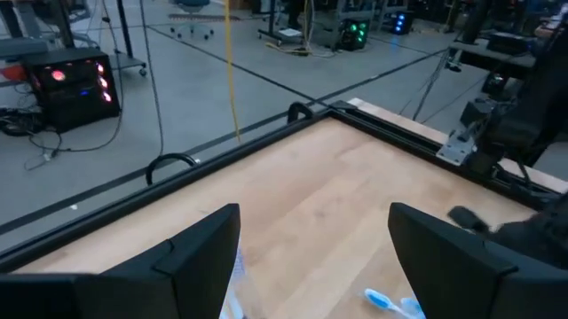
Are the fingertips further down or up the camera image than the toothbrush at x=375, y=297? Up.
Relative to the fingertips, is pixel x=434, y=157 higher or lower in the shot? Higher.
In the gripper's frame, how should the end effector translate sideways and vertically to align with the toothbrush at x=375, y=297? 4.0 in right, 8.9 in down.
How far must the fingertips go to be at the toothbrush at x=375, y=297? 12.1 in.
